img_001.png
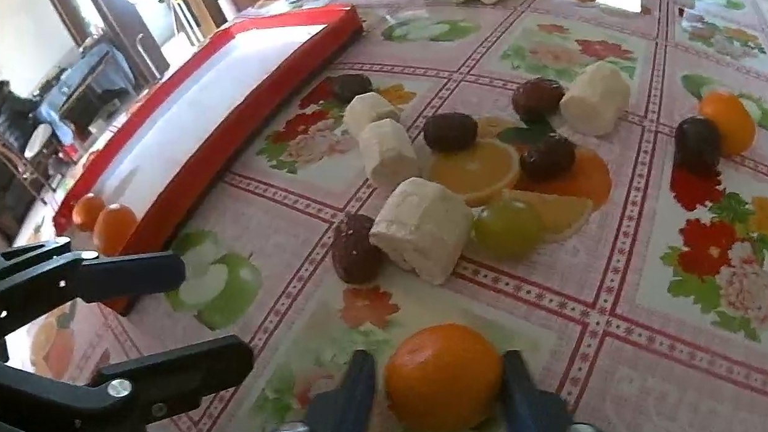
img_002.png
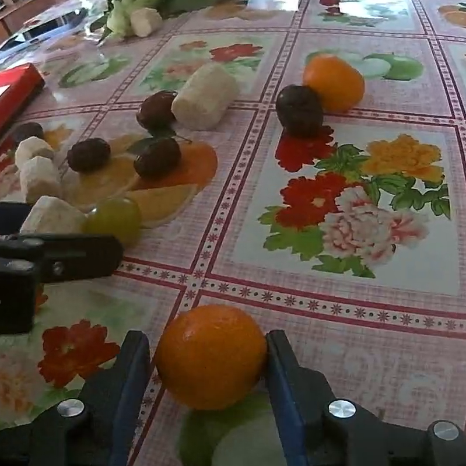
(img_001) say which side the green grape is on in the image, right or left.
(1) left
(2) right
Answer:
(2) right
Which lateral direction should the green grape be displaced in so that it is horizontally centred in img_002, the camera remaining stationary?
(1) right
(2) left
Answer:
(1) right
